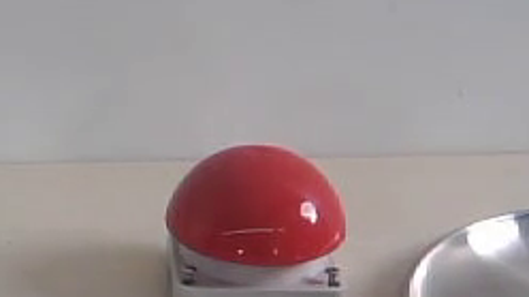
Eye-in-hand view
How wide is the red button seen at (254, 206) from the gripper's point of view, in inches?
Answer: roughly 3.5 in
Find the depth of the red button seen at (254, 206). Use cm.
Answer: roughly 51.8 cm
